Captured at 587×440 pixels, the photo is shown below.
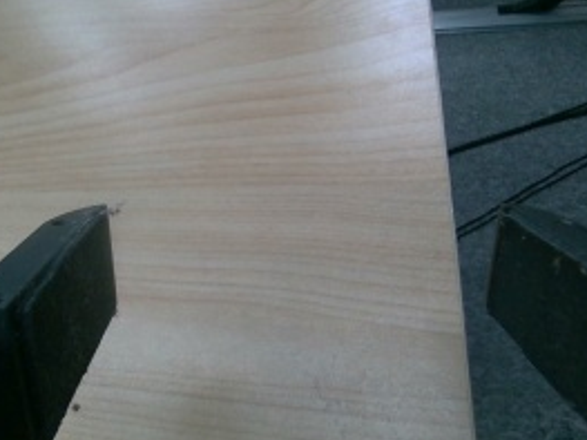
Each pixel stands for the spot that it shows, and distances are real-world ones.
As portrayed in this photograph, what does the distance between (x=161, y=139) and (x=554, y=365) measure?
0.461 feet

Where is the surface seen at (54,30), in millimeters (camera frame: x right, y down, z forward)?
(-120, -96, 233)

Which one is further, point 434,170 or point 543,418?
point 543,418

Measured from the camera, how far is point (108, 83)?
0.200 m

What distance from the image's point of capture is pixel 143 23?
0.224 metres

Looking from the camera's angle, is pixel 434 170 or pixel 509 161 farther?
pixel 509 161

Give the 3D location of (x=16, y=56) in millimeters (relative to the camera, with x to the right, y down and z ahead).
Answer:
(-134, -79, 224)

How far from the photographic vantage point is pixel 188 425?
117 mm

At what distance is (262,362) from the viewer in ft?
0.406

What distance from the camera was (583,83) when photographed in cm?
108.3

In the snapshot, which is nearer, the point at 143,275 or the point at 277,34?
the point at 143,275

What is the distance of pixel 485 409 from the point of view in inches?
28.73

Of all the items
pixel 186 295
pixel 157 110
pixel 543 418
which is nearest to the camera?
pixel 186 295

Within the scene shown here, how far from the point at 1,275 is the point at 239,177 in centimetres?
9.6

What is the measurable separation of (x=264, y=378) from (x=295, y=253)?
36 mm

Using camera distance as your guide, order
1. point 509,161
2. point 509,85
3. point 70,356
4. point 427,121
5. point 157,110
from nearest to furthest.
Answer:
point 70,356
point 427,121
point 157,110
point 509,161
point 509,85

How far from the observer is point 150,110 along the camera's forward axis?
0.608 ft

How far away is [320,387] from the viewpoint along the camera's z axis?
0.118 metres

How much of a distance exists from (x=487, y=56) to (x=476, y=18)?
0.524 ft

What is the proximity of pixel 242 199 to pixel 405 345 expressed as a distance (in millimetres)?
66

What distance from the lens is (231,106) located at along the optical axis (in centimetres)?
18.1

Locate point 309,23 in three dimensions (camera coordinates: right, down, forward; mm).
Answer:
(6, -84, 205)

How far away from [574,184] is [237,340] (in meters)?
0.981
